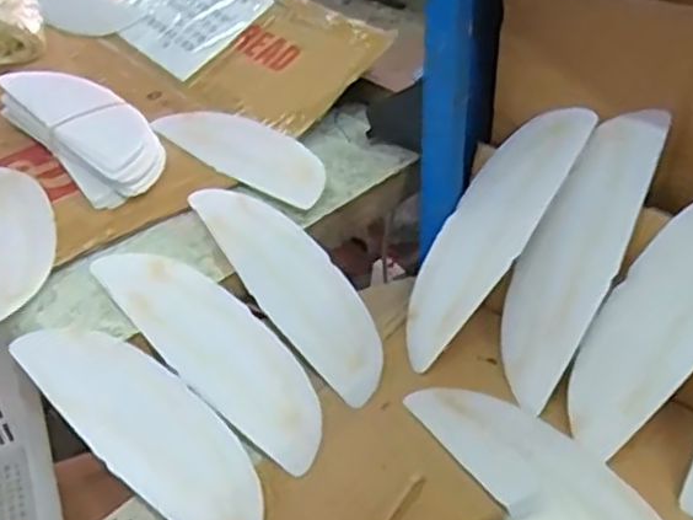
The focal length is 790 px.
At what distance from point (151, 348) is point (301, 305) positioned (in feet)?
0.380

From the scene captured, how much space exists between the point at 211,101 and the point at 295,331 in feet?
1.058

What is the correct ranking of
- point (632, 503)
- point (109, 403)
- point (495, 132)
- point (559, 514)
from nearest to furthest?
point (559, 514), point (632, 503), point (109, 403), point (495, 132)

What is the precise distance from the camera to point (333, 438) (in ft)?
1.823

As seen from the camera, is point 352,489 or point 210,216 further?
point 210,216

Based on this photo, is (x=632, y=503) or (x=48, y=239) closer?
(x=632, y=503)

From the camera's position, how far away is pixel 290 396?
567 millimetres

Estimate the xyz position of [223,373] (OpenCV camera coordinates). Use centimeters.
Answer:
(-9.0, 8.2, 57.4)

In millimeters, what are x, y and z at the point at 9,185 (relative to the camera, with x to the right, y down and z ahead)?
(-309, -69, 724)

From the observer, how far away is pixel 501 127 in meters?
0.602

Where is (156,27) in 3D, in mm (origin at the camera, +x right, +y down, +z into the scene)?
(-220, -269, 916)

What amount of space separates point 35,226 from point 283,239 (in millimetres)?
210

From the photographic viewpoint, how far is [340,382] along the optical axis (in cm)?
58.1

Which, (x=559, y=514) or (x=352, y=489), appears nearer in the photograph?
(x=559, y=514)

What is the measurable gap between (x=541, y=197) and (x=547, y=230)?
28 millimetres

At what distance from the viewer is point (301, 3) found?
0.818 metres

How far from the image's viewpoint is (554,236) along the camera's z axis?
56.3cm

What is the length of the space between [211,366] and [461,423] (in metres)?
0.183

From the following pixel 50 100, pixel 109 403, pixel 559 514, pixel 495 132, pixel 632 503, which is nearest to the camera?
pixel 559 514

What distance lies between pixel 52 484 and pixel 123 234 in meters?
0.446

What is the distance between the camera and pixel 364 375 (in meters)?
0.582

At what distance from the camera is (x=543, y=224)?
1.866 ft

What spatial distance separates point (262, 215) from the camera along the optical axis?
2.135 feet
